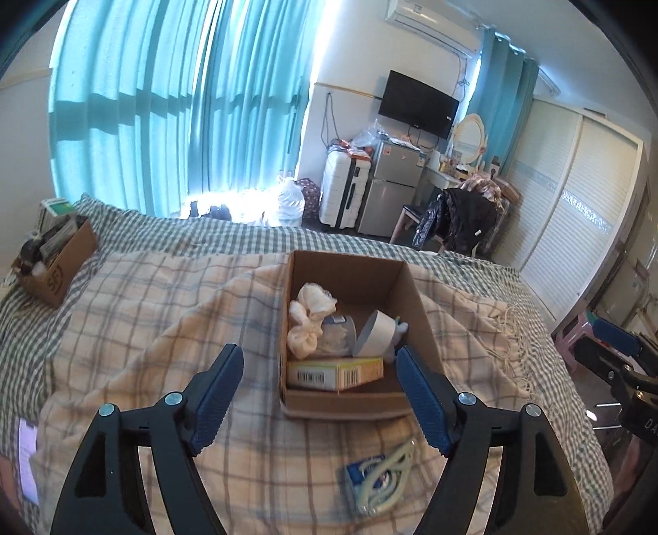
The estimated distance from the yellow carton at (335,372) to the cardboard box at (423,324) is 150 millimeters.
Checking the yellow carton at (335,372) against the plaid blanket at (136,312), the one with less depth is the yellow carton.
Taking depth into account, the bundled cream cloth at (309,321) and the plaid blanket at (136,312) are 280 millimeters apart.
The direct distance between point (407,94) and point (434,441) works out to 2295 millimeters.
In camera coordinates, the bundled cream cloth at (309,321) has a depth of 302 millimeters.
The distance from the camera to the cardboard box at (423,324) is 316 millimeters.
